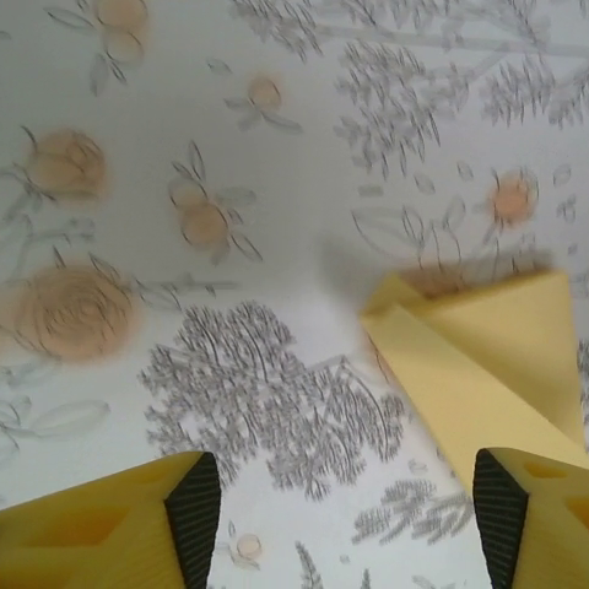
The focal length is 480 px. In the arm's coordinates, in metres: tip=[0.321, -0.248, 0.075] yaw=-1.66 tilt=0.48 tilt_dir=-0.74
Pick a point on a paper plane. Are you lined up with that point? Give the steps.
Paper plane: at (492, 356)
Where the gripper would land: (287, 390)
Offset right in the image ≈ 0.064 m
Offset up in the image ≈ 0.009 m
Image right, in the arm's axes = (cos(yaw), sin(yaw)) = (cos(-1.66), sin(-1.66)) = (-0.089, -0.996)
Image up, in the arm's axes = (-sin(yaw), cos(yaw)) = (0.996, -0.089)
Move = offset right * image right + offset up * image up = 0.064 * (-0.089, -0.996) + 0.009 * (0.996, -0.089) = (0.003, -0.065) m
Target = tip + move = (0.321, -0.248) + (0.003, -0.065) = (0.324, -0.313) m
Distance to move = sqrt(0.003^2 + (-0.065)^2) = 0.065 m
Lined up (within 0.02 m)? 0.065 >= 0.02, so no
